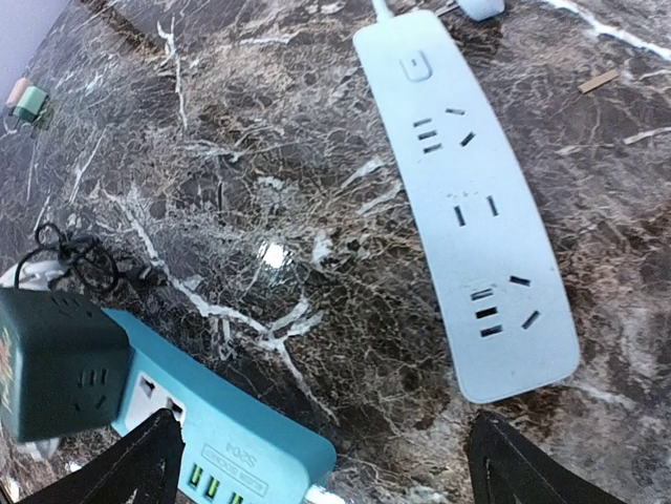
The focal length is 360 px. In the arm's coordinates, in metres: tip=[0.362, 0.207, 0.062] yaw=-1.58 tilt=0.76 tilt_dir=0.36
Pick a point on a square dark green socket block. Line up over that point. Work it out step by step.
Square dark green socket block: at (64, 351)
Spot straight below the gripper: (368, 405)
Error right in the image ≈ -0.101 m
Error up in the image ≈ 0.019 m
Image right, in the arm's axes = (cos(yaw), sin(yaw)) = (cos(-1.58), sin(-1.58)) = (-0.009, -1.000)
Image up, in the arm's axes = (-sin(yaw), cos(yaw)) = (1.000, -0.009)
Move = error right × image right + error up × image up = -0.101 × (-0.009, -1.000) + 0.019 × (1.000, -0.009) = (0.020, 0.101) m
New position = tip + move = (0.362, 0.207) + (0.020, 0.101) = (0.382, 0.308) m
Distance to move = √(0.020² + 0.101²) = 0.103 m
Lined up before moving (within 0.02 m)? 0.103 ≥ 0.02, so no
